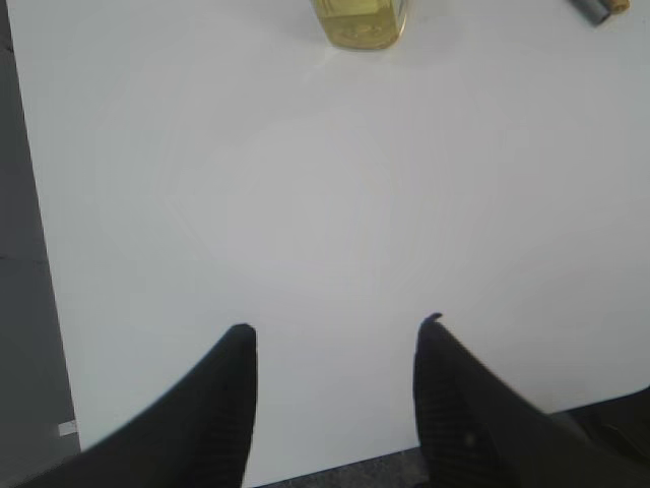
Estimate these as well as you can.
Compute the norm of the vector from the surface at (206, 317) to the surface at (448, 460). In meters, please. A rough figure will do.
approx 0.32 m

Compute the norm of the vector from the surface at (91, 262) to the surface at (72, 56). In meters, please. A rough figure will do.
approx 0.19 m

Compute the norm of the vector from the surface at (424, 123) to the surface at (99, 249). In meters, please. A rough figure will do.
approx 0.28 m

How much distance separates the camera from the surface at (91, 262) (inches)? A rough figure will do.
16 in.

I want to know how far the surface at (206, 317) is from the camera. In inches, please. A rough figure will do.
The camera is 15 in from the surface at (206, 317).

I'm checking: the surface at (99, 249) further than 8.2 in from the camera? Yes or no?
Yes.

